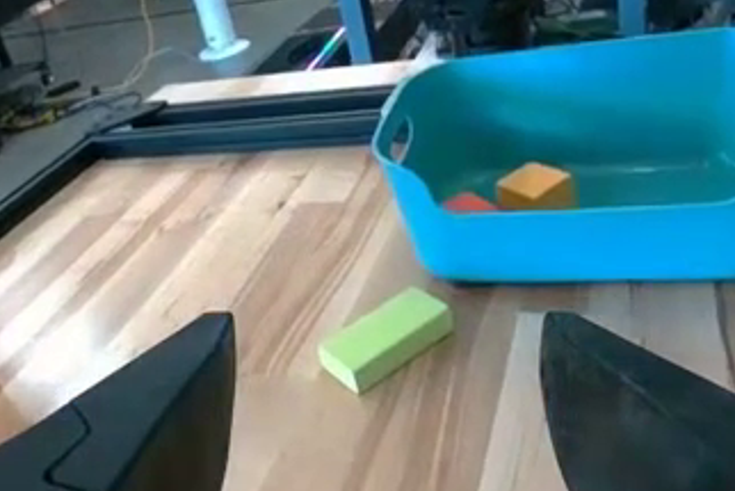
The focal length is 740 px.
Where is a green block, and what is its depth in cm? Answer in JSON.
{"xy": [389, 336], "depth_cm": 34.9}
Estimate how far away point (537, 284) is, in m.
0.378
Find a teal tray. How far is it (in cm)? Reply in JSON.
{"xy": [596, 147], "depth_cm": 45.4}
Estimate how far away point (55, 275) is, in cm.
50.8
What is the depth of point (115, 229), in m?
0.549
